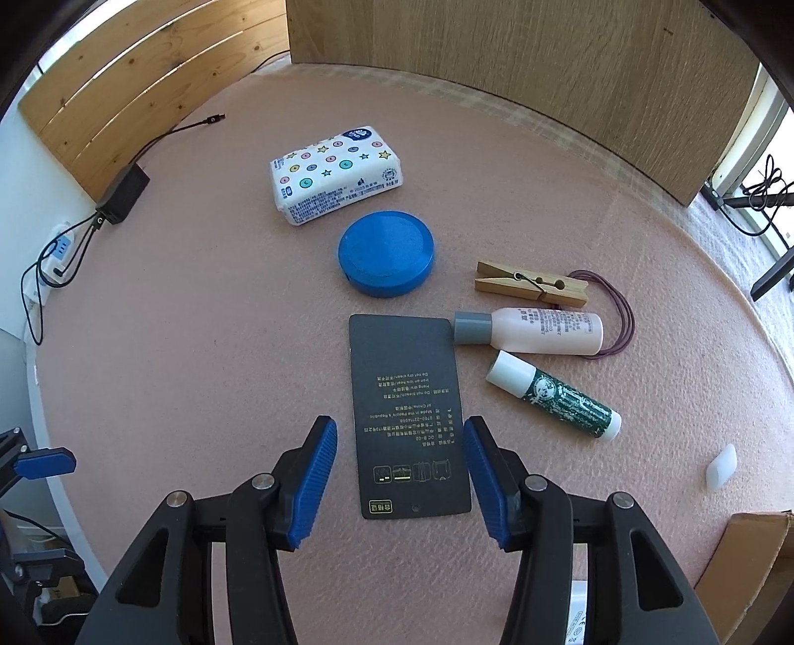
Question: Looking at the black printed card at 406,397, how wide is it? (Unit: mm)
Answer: About 48 mm.

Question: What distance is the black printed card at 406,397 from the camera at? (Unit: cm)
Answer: Depth: 13.9 cm.

